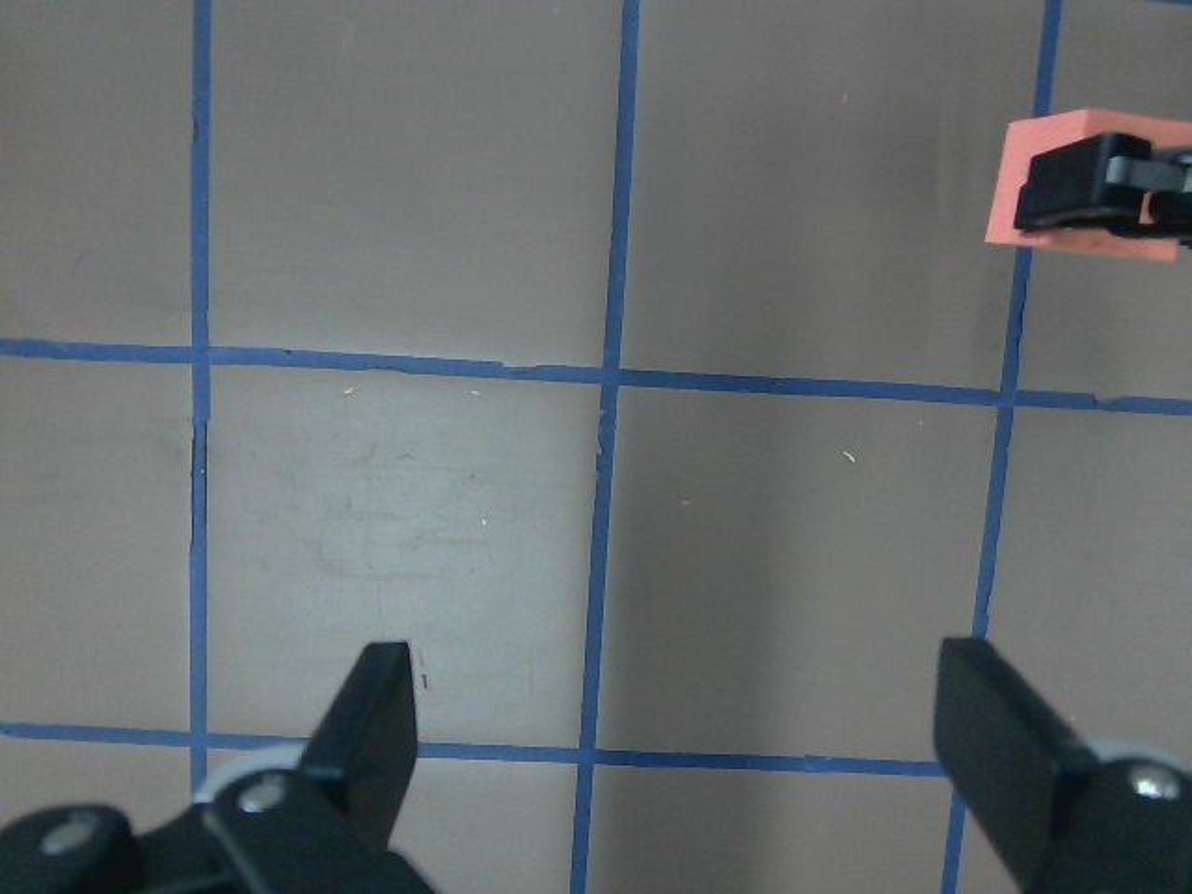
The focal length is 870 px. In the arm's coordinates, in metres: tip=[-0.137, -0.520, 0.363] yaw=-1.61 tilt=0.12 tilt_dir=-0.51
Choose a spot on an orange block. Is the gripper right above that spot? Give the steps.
Orange block: at (1036, 135)
Going straight down, the gripper lands at: (613, 447)
Gap right in the image ≈ 0.197 m
Gap up in the image ≈ 0.153 m
Image right, in the arm's axes = (cos(yaw), sin(yaw)) = (cos(-1.61), sin(-1.61)) = (-0.039, -0.999)
Image up, in the arm's axes = (-sin(yaw), cos(yaw)) = (0.999, -0.039)
Move = gap right * image right + gap up * image up = 0.197 * (-0.039, -0.999) + 0.153 * (0.999, -0.039) = (0.145, -0.203) m
Goal = tip + move = (-0.137, -0.520) + (0.145, -0.203) = (0.008, -0.723) m
Length of the move = sqrt(0.145^2 + (-0.203)^2) = 0.249 m
Lined up (within 0.02 m)? 0.249 >= 0.02, so no
